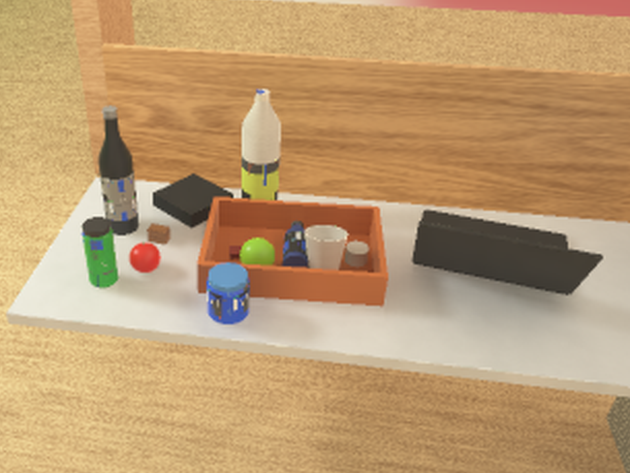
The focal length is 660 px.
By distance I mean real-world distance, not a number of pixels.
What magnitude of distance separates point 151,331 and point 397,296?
508 mm

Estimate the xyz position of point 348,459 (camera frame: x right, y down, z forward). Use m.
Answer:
(0.087, 0.626, 1.880)

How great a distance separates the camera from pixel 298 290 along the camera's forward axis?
1.348 metres

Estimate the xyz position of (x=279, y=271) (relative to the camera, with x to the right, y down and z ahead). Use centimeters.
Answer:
(-7.3, 7.0, 132.1)

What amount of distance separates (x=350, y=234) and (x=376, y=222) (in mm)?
101

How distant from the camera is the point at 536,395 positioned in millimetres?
2147

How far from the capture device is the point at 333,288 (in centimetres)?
134.4

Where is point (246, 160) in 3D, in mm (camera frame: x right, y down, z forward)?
(-159, -175, 1510)

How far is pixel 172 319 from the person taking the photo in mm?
1285

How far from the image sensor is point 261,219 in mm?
1547

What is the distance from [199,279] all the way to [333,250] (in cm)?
28.3

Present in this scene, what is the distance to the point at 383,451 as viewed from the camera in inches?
75.43

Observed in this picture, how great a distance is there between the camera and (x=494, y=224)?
1629 mm

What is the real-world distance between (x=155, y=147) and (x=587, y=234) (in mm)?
1133

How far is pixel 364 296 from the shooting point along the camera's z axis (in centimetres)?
135.5

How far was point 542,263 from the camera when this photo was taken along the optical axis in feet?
4.384

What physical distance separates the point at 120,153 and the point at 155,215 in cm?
22.4
